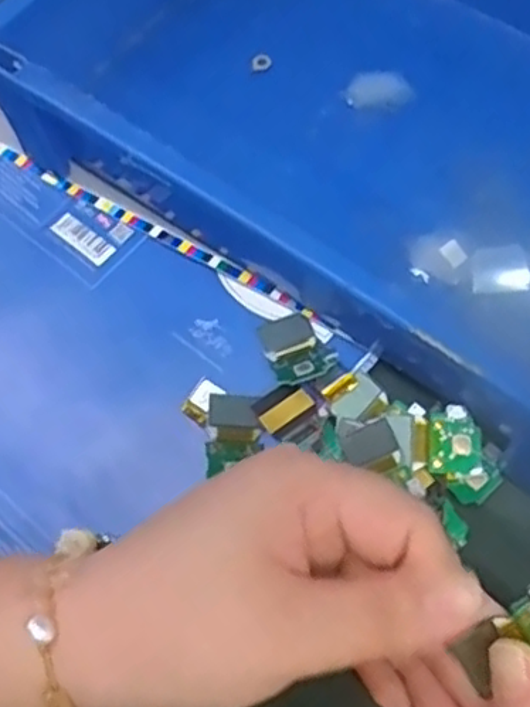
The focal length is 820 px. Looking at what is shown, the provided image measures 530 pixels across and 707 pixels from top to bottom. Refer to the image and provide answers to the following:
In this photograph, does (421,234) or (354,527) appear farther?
(421,234)

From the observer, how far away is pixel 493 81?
0.377 metres

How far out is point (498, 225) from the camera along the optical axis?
339 mm

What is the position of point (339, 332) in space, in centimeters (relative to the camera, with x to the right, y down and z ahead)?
(3.1, -0.9, 33.8)

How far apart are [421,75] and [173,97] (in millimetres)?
117

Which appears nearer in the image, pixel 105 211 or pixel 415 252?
pixel 415 252

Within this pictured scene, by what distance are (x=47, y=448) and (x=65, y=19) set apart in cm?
18.8

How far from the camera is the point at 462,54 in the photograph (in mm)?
386

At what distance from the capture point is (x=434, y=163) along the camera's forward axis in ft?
1.178

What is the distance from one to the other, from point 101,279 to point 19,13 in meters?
0.114

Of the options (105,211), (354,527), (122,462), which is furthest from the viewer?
(105,211)

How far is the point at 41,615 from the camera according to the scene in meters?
0.232

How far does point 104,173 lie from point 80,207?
21mm

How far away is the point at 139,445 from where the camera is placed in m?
0.331

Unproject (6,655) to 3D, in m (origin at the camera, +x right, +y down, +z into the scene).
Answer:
(-0.073, 0.085, 0.234)

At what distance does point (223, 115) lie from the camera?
0.373 m

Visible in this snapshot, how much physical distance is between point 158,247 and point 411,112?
0.432 feet

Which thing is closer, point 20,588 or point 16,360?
point 20,588

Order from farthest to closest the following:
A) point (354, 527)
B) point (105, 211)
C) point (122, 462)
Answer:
point (105, 211)
point (122, 462)
point (354, 527)

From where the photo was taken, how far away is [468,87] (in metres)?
0.377

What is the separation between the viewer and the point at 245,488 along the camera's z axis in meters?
0.237

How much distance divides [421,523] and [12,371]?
0.199 m

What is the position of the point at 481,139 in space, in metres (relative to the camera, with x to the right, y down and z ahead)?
(0.097, -0.096, 0.363)
